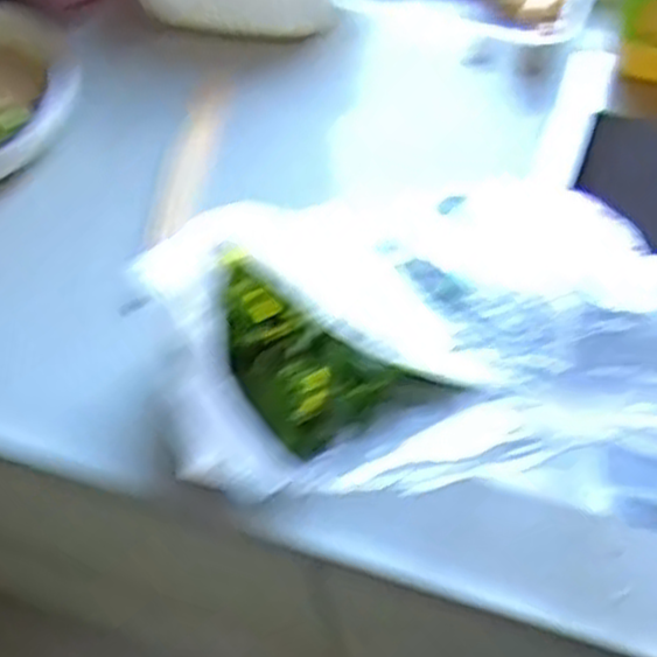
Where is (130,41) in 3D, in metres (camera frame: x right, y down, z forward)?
(-0.192, -0.278, 0.922)

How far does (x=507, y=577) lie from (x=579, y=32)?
0.510m

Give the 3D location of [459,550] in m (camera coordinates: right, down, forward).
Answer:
(0.088, 0.149, 0.603)

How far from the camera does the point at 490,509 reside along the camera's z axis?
0.618 meters

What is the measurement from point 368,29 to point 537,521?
50.1 centimetres

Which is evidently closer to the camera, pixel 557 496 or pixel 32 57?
pixel 557 496

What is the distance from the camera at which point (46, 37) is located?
0.894 meters

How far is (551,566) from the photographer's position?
59.2 centimetres

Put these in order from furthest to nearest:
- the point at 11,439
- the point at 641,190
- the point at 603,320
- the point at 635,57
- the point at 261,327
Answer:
the point at 641,190
the point at 635,57
the point at 11,439
the point at 261,327
the point at 603,320

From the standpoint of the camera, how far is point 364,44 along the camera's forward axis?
89.6 centimetres

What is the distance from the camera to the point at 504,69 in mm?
851

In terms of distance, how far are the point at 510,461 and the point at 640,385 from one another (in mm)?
74

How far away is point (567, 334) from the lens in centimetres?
47.2

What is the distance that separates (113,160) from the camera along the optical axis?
0.818 metres

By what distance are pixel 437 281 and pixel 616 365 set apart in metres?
0.143

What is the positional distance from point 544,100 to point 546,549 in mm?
453

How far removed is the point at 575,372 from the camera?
46.4 centimetres

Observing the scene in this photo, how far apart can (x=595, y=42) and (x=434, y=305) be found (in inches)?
16.75

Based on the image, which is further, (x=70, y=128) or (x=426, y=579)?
(x=70, y=128)

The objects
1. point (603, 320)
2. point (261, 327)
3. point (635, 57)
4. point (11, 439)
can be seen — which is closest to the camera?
point (603, 320)

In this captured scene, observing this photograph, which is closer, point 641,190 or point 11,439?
point 11,439

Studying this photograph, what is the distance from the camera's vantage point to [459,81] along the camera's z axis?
0.882 metres

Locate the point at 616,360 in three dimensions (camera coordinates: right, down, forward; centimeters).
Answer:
(14.5, 1.6, 45.3)
